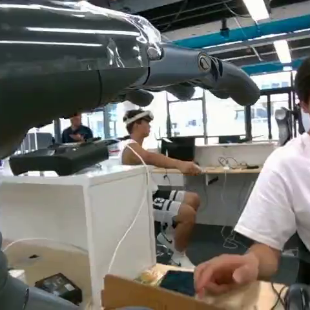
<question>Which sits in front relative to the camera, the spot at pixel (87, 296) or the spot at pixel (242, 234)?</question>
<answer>The spot at pixel (87, 296)</answer>
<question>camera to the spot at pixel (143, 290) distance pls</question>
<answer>306 mm</answer>
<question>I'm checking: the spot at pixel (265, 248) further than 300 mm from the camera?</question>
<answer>Yep</answer>
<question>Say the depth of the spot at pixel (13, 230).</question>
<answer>799 mm</answer>
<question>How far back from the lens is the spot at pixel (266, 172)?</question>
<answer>684 mm</answer>
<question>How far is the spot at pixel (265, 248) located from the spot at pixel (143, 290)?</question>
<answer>426 mm</answer>
